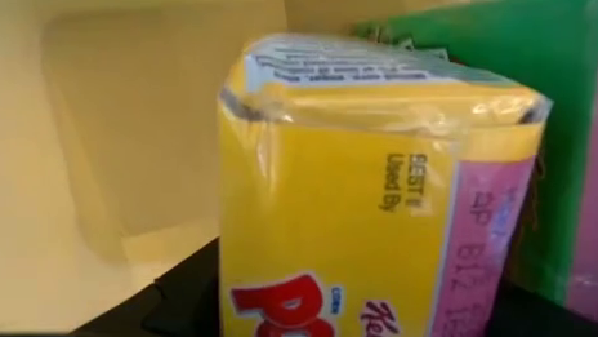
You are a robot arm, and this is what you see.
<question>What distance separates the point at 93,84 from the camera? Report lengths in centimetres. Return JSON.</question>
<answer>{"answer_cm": 16.4}</answer>
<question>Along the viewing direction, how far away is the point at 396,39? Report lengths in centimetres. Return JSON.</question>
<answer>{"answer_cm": 11.5}</answer>
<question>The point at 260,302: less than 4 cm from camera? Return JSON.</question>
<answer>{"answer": false}</answer>
